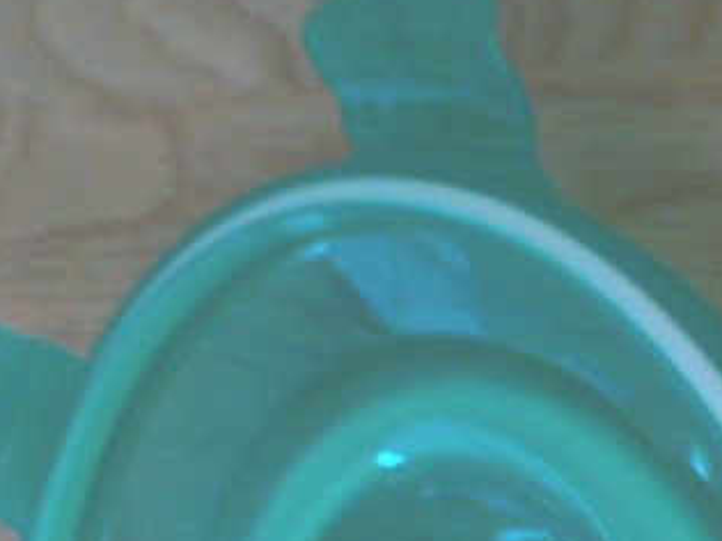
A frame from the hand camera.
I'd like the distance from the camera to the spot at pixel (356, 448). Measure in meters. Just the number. 0.209
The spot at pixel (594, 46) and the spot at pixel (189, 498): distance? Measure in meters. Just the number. 0.098
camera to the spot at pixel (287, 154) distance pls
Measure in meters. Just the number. 0.236
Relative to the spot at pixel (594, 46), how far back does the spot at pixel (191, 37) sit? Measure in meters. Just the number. 0.064
